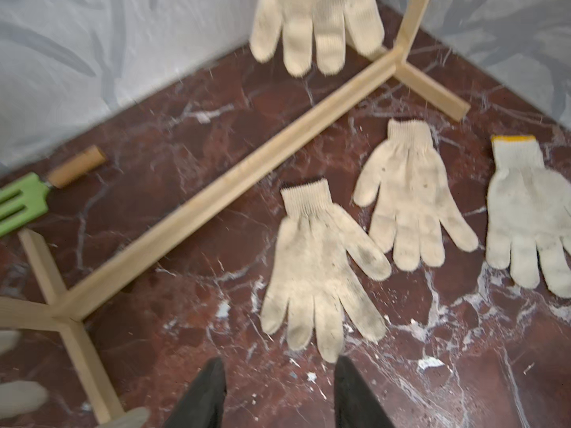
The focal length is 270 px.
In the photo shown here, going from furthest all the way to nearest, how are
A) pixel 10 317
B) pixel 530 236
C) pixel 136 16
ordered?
pixel 136 16 > pixel 530 236 > pixel 10 317

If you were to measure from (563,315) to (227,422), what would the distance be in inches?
15.78

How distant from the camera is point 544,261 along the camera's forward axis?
0.340 m

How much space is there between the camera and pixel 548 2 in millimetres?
432

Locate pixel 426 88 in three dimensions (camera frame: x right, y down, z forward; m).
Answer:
(0.228, -0.190, 0.444)

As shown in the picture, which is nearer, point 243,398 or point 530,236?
point 243,398

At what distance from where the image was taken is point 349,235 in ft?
1.167

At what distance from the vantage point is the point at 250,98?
0.459 meters

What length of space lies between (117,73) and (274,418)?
53.4 cm

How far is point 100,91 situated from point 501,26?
27.95 inches

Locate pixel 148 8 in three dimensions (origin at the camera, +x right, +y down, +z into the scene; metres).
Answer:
(-0.215, -0.301, 0.417)

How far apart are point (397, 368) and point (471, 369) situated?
0.265 ft

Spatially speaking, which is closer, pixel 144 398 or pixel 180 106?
pixel 144 398

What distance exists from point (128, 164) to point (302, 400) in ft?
1.274

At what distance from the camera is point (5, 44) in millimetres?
343

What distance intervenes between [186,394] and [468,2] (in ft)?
2.325

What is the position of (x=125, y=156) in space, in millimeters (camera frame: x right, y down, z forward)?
(-251, -85, 414)

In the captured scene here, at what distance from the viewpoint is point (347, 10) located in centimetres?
26.7

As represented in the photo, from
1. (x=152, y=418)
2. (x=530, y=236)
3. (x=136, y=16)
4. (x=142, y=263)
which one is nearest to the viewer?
(x=152, y=418)

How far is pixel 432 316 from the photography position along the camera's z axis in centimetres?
32.0

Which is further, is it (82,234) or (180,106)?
(180,106)

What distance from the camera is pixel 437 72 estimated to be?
478 millimetres

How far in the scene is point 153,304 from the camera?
327mm
